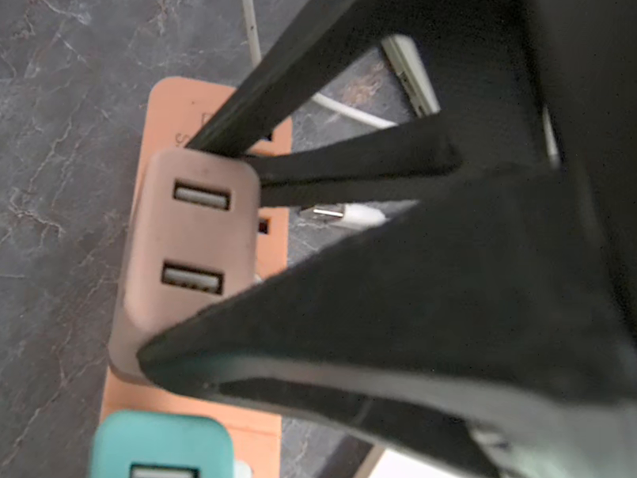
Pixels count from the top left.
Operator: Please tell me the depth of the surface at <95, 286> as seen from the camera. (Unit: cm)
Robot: 16.6 cm
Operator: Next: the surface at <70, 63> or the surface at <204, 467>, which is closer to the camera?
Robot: the surface at <204, 467>
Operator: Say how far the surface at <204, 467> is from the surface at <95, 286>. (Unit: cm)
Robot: 9.5 cm
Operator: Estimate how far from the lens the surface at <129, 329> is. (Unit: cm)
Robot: 9.8 cm
